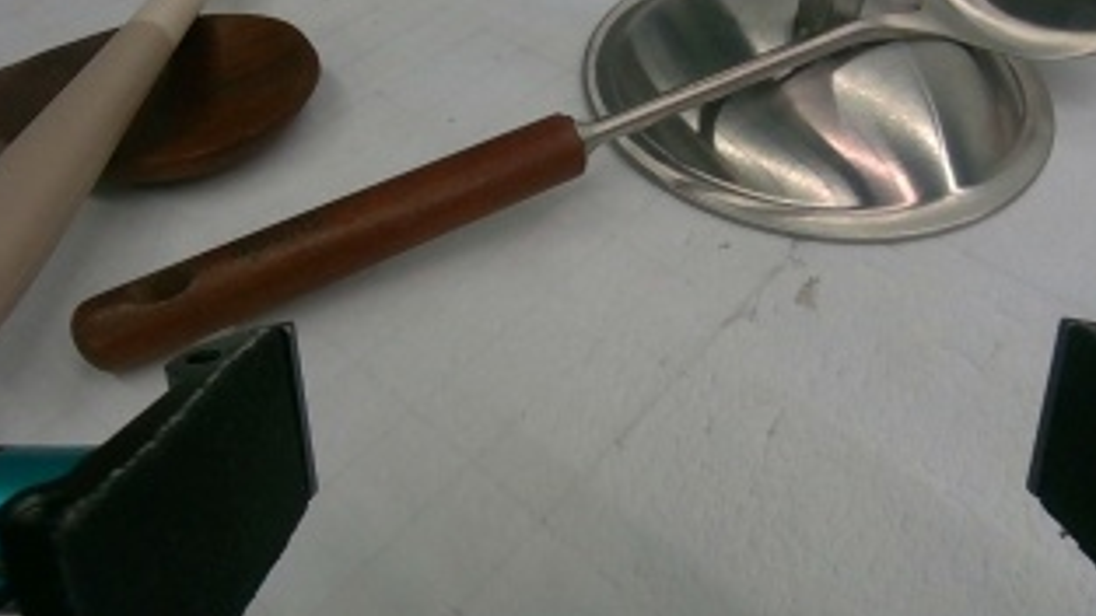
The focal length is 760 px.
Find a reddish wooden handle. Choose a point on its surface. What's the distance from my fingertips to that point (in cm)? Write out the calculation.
Where the fingertips would meet: at (649, 361), depth ≈ 11.2 cm
Reddish wooden handle: at (355, 243), depth ≈ 18.4 cm
Ahead = object depth − fingertip depth = 18.4 − 11.2 = 7.2 cm
Right of the fingertips ≈ -6.5 cm
Down from the fingertips ≈ -2.4 cm
Straight-line distance = √(ahead² + right² + down²) = √(7.2² + (-6.5)² + (-2.4)²) = 10.0 cm
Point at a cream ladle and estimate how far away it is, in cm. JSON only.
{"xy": [40, 190], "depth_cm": 17.9}
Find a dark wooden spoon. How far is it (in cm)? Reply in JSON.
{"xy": [176, 92], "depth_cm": 23.3}
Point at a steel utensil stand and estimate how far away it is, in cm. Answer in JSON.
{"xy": [877, 124], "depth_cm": 21.9}
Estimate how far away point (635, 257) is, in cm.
19.9
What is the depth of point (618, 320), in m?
0.187
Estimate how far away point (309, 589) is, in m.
0.147
